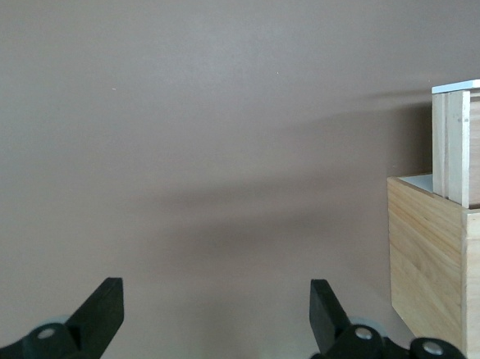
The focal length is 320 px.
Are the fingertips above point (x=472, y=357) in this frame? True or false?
True.
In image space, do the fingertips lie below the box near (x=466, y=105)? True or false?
True.
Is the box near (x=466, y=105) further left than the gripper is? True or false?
false
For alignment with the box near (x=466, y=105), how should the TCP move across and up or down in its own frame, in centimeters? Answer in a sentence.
In the gripper's own frame, pointing the fingers straight at the box near (x=466, y=105) calls for a shift of 27.5 centimeters to the right and 11.4 centimeters up.
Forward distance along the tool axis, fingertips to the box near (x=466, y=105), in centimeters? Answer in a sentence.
The forward offset of the box near (x=466, y=105) from the gripper's fingertips along the tool axis is 21.3 centimeters.
